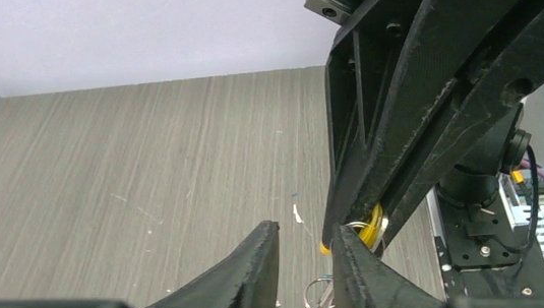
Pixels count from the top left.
Relative to the point at (417, 183), the point at (318, 90) is further back by five hundred twenty millimetres.
The image puts the point at (426, 199) at a depth of four hundred ninety-five millimetres.
In terms of distance to the camera, between the point at (540, 83) and the point at (317, 242) the larger belongs to the point at (317, 242).
The point at (426, 199) and the point at (318, 90) sit about two hundred forty-five millimetres from each other.
Seen from the camera, of the point at (388, 163) and the point at (472, 40) the further one is the point at (388, 163).
The point at (388, 163) lies at a distance from the point at (317, 242) of about three hundred sixty millimetres.
